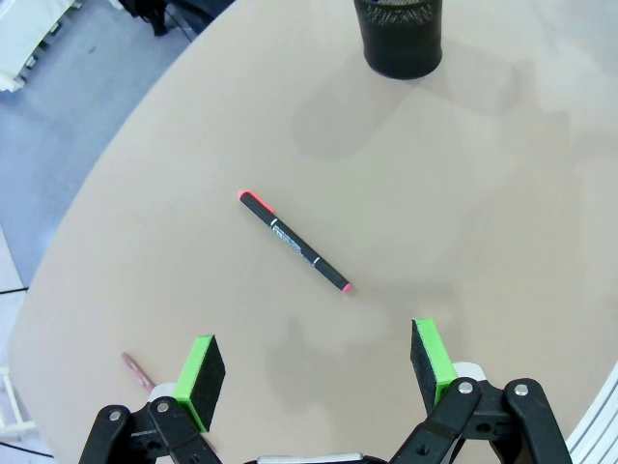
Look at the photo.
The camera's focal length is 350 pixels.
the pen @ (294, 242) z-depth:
297 mm
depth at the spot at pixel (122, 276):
352 mm
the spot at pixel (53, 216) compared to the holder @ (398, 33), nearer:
The holder @ (398, 33)
